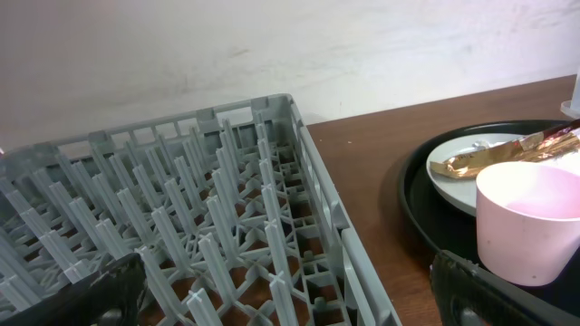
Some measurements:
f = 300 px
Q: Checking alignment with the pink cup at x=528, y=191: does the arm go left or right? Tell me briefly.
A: Right, judging by the image.
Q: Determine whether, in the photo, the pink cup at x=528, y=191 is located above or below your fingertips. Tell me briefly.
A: The pink cup at x=528, y=191 appears above the fingertips in the photo.
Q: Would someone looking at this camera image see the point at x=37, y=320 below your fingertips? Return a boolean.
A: True.
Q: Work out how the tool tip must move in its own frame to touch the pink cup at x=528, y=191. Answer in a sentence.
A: You'd move 0.206 m to the right, 0.060 m down and 0.145 m forward.
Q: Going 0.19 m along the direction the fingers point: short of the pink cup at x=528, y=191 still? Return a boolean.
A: False
